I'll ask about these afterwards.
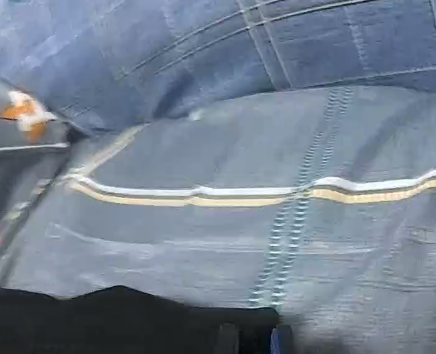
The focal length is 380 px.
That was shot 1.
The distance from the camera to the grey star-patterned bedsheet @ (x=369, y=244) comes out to 175 millimeters.
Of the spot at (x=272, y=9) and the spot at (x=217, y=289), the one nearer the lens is the spot at (x=217, y=289).
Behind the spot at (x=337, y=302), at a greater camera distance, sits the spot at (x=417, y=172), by 47 millimeters.
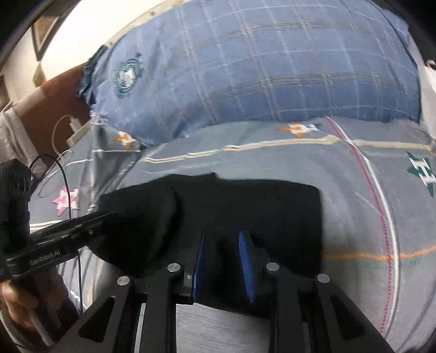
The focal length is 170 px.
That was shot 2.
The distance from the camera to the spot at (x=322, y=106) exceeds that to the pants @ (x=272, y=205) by 166 millimeters.
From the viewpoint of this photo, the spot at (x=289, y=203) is 140 millimeters away.
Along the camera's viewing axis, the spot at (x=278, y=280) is 66 millimeters out.
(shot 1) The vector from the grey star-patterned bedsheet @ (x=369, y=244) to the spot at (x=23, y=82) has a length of 451 millimeters.
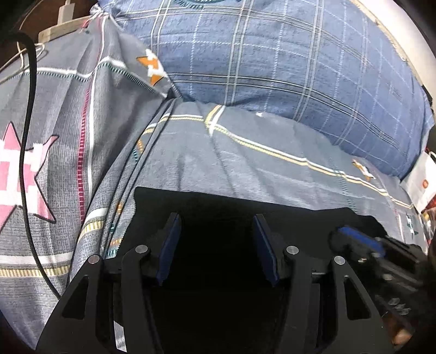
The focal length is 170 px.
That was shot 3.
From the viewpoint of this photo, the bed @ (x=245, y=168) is 190 millimeters away.
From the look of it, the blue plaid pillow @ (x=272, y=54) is 240 millimeters from the camera.
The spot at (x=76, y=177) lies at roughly 108 millimeters from the camera.
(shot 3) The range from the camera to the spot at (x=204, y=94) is 305 millimeters.
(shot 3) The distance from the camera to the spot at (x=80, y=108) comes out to 118 millimeters.
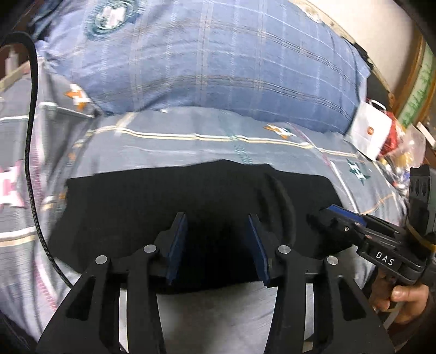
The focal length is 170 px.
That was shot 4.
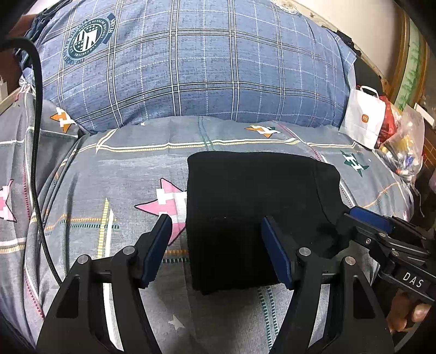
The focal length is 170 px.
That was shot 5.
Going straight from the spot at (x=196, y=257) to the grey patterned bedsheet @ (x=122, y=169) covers 186 millimeters.
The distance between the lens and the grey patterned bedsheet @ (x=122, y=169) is 234 millimeters.
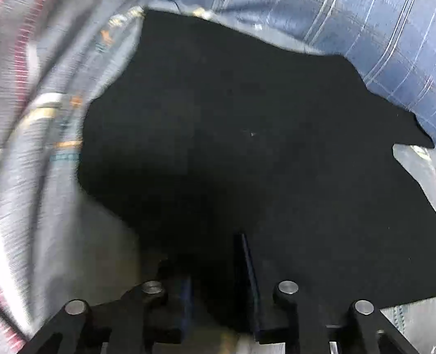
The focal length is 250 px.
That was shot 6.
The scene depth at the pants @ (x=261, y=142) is 180 millimeters.
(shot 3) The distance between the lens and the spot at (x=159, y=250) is 77 millimeters.
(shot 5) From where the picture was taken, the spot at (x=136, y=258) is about 69 millimeters away.
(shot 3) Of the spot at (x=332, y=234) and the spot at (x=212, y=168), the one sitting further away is the spot at (x=212, y=168).
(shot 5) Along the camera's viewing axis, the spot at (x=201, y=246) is 131 millimeters out.
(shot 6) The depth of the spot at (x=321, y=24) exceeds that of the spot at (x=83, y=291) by 233 millimeters.
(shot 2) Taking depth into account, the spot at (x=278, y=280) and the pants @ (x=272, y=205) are 85 millimeters apart.
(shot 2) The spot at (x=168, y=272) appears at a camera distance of 74 millimeters.
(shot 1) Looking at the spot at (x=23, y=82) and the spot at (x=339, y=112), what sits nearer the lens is the spot at (x=339, y=112).
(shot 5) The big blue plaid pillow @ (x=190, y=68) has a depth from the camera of 340 millimeters.
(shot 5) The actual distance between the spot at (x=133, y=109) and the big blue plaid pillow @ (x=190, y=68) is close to 172 millimeters.
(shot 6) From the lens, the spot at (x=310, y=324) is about 61 millimeters away.
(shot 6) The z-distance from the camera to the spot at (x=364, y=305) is 65 millimeters.
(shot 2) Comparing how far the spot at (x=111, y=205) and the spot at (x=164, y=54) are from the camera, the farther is the spot at (x=164, y=54).
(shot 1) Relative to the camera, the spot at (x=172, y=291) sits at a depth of 199 millimeters.
